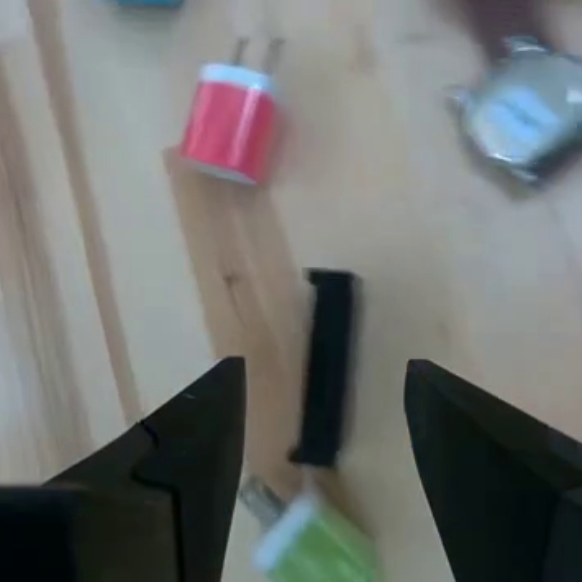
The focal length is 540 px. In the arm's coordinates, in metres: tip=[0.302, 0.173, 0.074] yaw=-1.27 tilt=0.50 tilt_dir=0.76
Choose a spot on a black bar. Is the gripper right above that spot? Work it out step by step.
Black bar: pixel (325, 361)
Where the gripper would land: (359, 358)
Gap right in the picture ≈ -0.013 m
Gap up in the picture ≈ 0.000 m
Picture right, in the arm's axes = (cos(yaw), sin(yaw)) = (cos(-1.27), sin(-1.27)) = (0.296, -0.955)
Picture up, in the arm's axes = (-sin(yaw), cos(yaw)) = (0.955, 0.296)
Move = gap right * picture right + gap up * picture up = -0.013 * (0.296, -0.955) + 0.000 * (0.955, 0.296) = (-0.004, 0.012) m
New position = tip + move = (0.302, 0.173) + (-0.004, 0.012) = (0.298, 0.185) m
Distance to move = sqrt((-0.004)^2 + 0.012^2) = 0.013 m
Lined up (within 0.02 m)? 0.013 < 0.02, so yes
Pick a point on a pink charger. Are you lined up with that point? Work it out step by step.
Pink charger: pixel (230, 123)
Where the gripper would land: (359, 358)
Gap right in the picture ≈ -0.040 m
Gap up in the picture ≈ 0.079 m
Picture right, in the arm's axes = (cos(yaw), sin(yaw)) = (cos(-1.27), sin(-1.27)) = (0.296, -0.955)
Picture up, in the arm's axes = (-sin(yaw), cos(yaw)) = (0.955, 0.296)
Move = gap right * picture right + gap up * picture up = -0.040 * (0.296, -0.955) + 0.079 * (0.955, 0.296) = (0.064, 0.062) m
New position = tip + move = (0.302, 0.173) + (0.064, 0.062) = (0.366, 0.235) m
Distance to move = sqrt(0.064^2 + 0.062^2) = 0.089 m
Lined up (within 0.02 m)? 0.089 >= 0.02, so no
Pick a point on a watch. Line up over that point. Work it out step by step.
Watch: pixel (522, 110)
Where the gripper would land: (359, 358)
Gap right in the picture ≈ 0.055 m
Gap up in the picture ≈ 0.082 m
Picture right, in the arm's axes = (cos(yaw), sin(yaw)) = (cos(-1.27), sin(-1.27)) = (0.296, -0.955)
Picture up, in the arm's axes = (-sin(yaw), cos(yaw)) = (0.955, 0.296)
Move = gap right * picture right + gap up * picture up = 0.055 * (0.296, -0.955) + 0.082 * (0.955, 0.296) = (0.095, -0.028) m
New position = tip + move = (0.302, 0.173) + (0.095, -0.028) = (0.397, 0.145) m
Distance to move = sqrt(0.095^2 + (-0.028)^2) = 0.099 m
Already lined up (within 0.02 m)? 0.099 >= 0.02, so no
